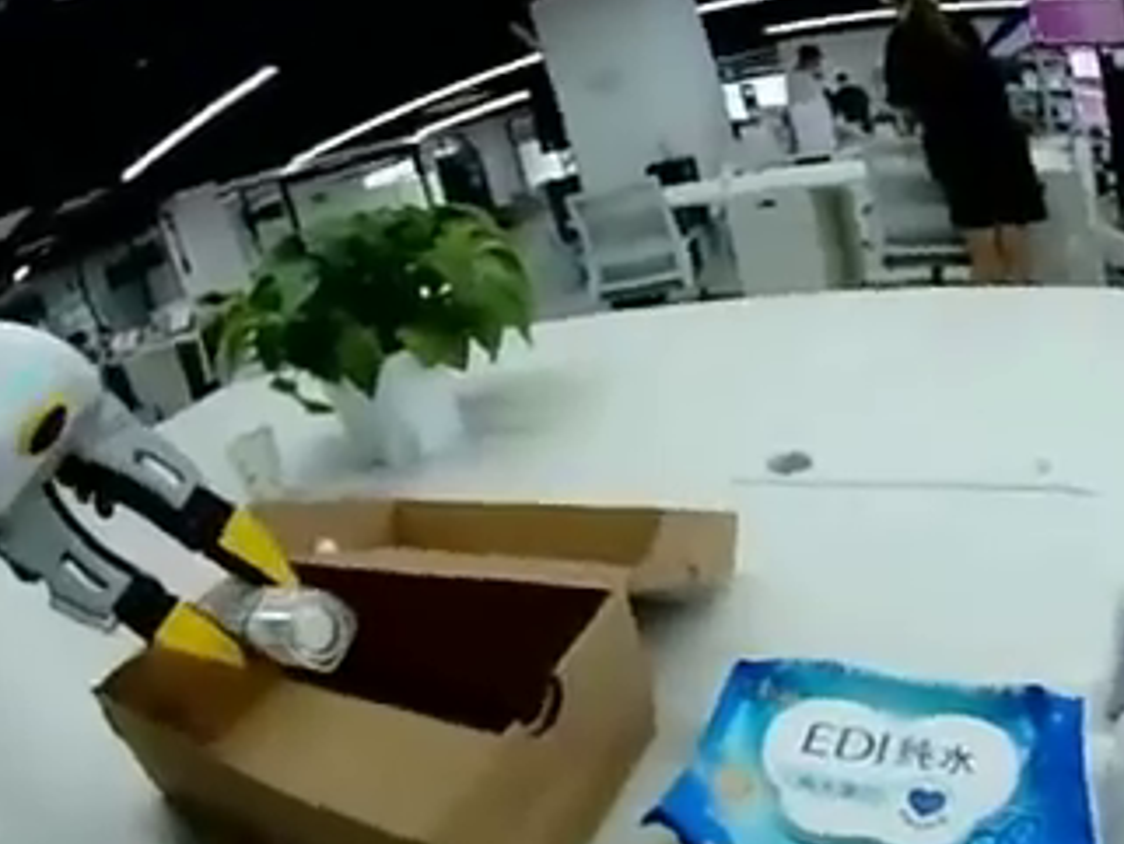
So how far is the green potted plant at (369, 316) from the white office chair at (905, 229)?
Roughly 281.7 centimetres
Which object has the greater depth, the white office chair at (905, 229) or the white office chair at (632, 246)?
The white office chair at (632, 246)
